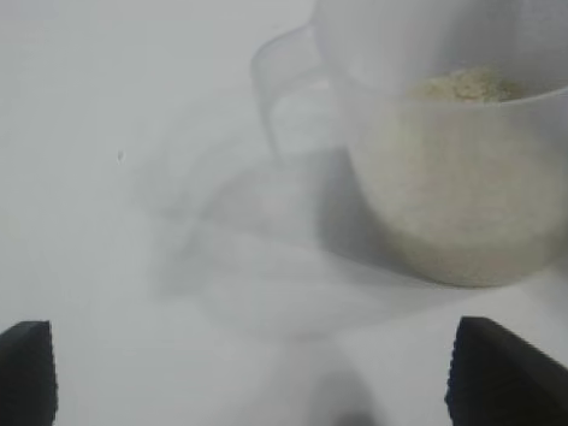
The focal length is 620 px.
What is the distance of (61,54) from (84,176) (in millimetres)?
95

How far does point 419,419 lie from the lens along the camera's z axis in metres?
0.163

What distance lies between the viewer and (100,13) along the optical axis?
329 millimetres

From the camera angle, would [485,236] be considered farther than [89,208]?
No

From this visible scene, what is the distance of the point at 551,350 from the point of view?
6.52 inches

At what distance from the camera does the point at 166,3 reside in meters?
0.320

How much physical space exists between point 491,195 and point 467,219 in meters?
0.011

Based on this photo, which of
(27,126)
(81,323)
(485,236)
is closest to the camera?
(485,236)

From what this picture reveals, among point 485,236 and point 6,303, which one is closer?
point 485,236

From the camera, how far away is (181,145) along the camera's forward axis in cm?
24.9

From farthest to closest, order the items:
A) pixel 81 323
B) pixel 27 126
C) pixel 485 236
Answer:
pixel 27 126 > pixel 81 323 > pixel 485 236

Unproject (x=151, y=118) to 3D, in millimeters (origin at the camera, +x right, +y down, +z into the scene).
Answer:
(-57, -41, 265)

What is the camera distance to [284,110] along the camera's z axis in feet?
0.813

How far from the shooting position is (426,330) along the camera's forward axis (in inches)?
6.97

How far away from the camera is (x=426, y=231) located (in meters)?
0.165

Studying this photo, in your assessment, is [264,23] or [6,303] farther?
[264,23]

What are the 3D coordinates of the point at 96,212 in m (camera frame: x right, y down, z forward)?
(-0.072, 0.000, 0.236)

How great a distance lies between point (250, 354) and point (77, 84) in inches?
6.88

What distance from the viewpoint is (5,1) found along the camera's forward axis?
0.360m

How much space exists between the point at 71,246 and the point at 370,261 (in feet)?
0.361

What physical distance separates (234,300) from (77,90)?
0.496 feet

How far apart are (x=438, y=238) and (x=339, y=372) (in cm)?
4.6

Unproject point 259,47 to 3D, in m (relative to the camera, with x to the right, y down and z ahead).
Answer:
(-0.011, -0.074, 0.278)
